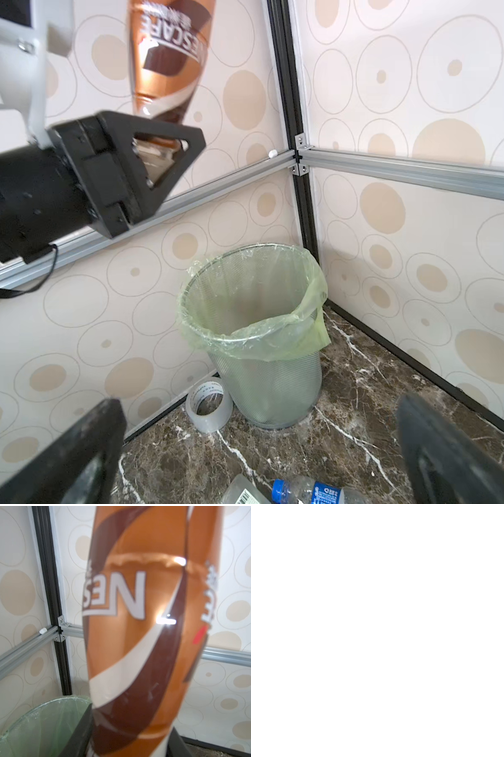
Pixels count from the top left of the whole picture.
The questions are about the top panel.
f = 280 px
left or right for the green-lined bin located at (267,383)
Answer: right
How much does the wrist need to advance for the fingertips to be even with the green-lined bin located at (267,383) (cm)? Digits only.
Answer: 28.7
